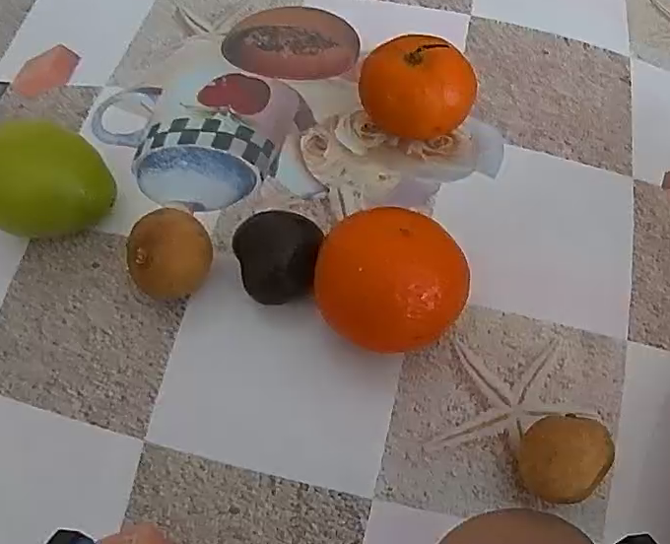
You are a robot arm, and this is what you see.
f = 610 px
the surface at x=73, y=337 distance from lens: 176 millimetres.
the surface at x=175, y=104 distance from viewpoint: 212 millimetres.
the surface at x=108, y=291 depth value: 182 millimetres.
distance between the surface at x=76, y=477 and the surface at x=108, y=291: 59 millimetres.
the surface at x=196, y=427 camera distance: 163 millimetres.
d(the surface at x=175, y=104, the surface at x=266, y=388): 112 millimetres.
